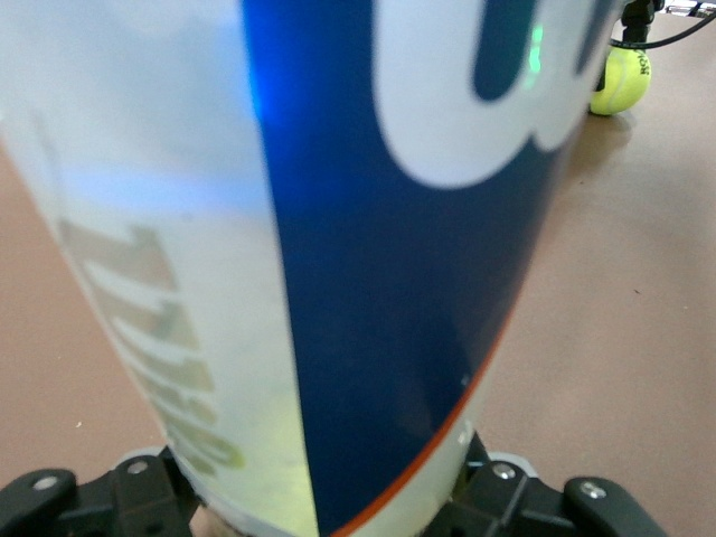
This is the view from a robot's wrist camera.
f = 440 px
the tennis ball span across	43 mm
the tennis ball depth estimate	421 mm
